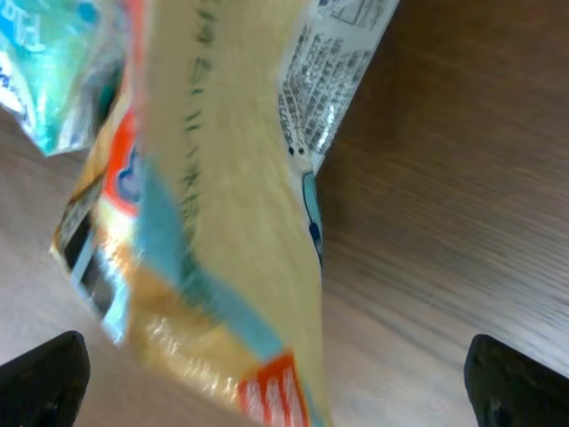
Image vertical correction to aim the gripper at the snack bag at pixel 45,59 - up
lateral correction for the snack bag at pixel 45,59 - left
